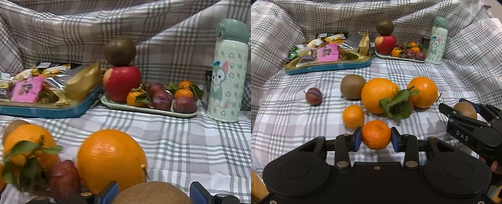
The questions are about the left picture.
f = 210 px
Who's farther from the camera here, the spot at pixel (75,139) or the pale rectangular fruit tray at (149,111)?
The pale rectangular fruit tray at (149,111)
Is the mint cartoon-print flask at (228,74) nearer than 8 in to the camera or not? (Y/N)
N
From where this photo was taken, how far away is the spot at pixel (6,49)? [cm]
54.3 cm
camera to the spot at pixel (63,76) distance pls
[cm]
43.5 cm
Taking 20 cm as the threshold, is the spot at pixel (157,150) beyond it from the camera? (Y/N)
Y
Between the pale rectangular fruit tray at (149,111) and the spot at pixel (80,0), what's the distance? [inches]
13.8 in
